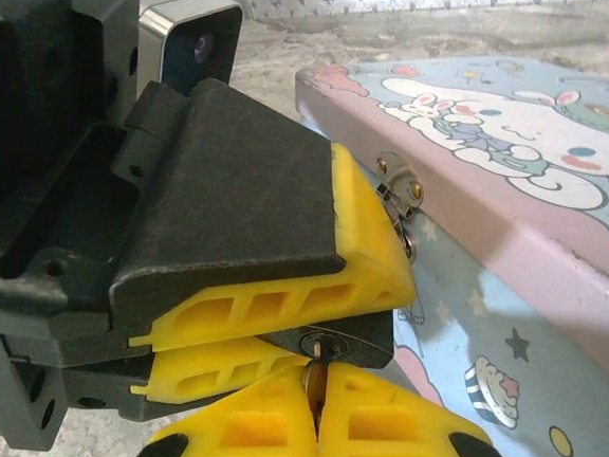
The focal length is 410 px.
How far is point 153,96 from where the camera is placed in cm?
9.9

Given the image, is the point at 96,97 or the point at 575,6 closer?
the point at 96,97

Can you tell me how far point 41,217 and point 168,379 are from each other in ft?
0.14

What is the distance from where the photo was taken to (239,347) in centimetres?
9.6

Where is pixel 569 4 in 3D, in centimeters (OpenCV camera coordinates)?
(29.5, -24.9, 45.0)

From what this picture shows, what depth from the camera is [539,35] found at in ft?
1.32

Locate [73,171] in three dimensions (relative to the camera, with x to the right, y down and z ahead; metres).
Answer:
(-0.044, -0.011, 0.079)

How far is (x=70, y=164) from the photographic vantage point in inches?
3.05

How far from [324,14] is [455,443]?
706 mm

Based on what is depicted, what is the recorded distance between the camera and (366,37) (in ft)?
1.71

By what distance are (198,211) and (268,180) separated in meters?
0.02

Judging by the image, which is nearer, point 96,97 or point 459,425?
point 459,425

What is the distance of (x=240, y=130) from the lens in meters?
0.09

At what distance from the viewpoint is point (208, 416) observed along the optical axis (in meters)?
0.07

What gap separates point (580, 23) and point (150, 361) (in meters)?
0.50

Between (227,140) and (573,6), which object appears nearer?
(227,140)

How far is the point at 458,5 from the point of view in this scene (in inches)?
21.12

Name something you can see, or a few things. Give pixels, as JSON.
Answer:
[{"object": "tin", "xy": [524, 222]}]
